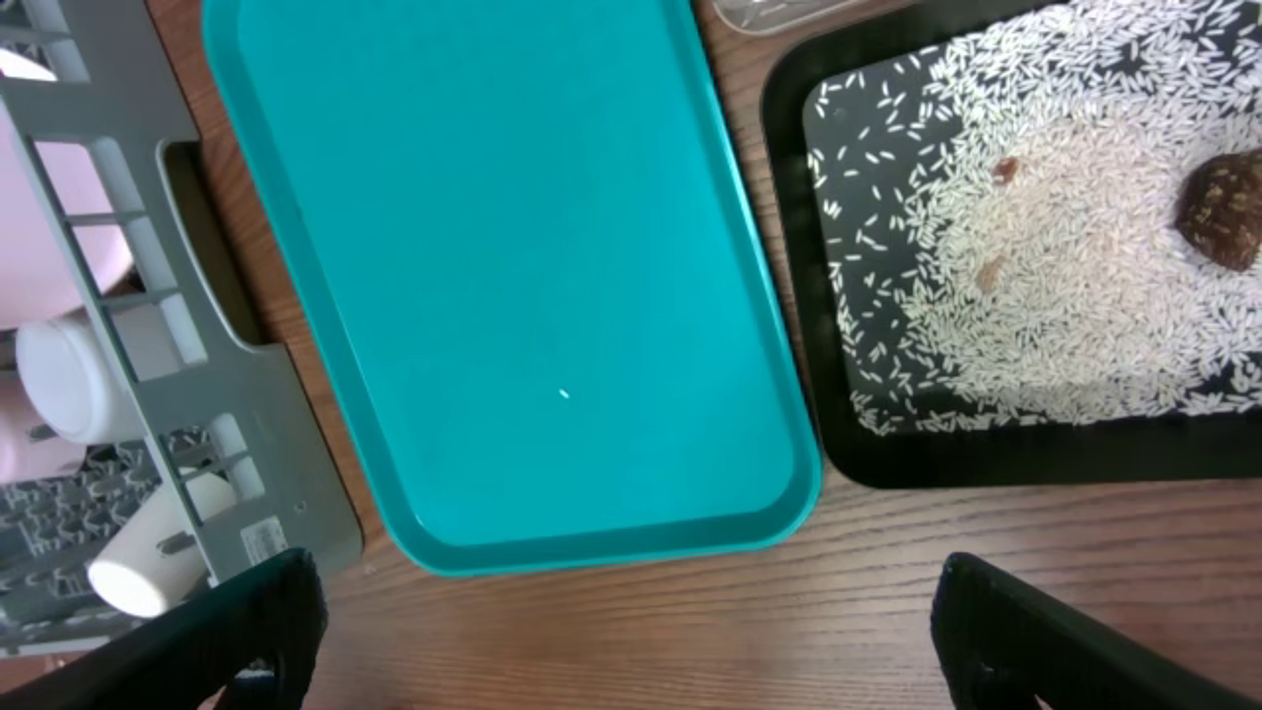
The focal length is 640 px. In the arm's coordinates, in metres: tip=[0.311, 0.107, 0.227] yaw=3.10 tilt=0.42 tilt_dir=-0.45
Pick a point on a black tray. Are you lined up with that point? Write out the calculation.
Black tray: pixel (1176, 446)
Going straight down, the gripper lands at: (816, 311)
Offset right in the image ≈ 0.144 m
Offset up in the image ≈ -0.042 m
Image right, in the arm's axes = (cos(yaw), sin(yaw)) = (cos(3.10), sin(3.10)) = (-0.999, 0.042)
Image up, in the arm's axes = (-sin(yaw), cos(yaw)) = (-0.042, -0.999)
Move = offset right × image right + offset up × image up = 0.144 × (-0.999, 0.042) + (-0.042) × (-0.042, -0.999) = (-0.142, 0.048) m
Goal = tip + move = (0.311, 0.107) + (-0.142, 0.048) = (0.169, 0.155) m
Length of the move = √((-0.142)² + 0.048²) = 0.150 m
Lined up (within 0.02 m)? 0.150 ≥ 0.02, so no
